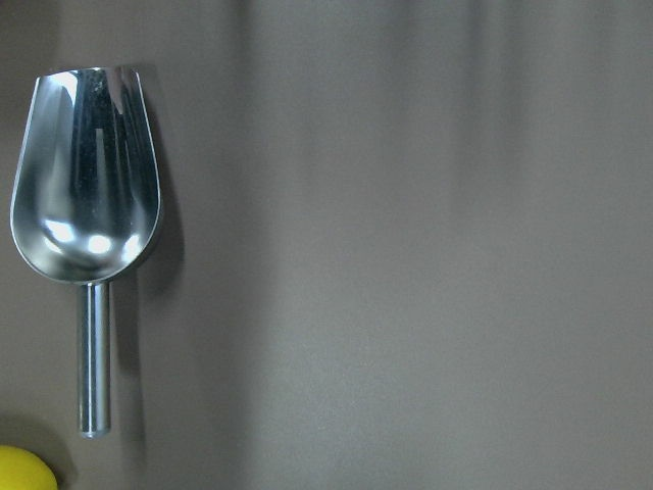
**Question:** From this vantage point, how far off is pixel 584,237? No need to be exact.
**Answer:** 13 in

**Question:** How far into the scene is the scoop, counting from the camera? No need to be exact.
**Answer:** 12 in

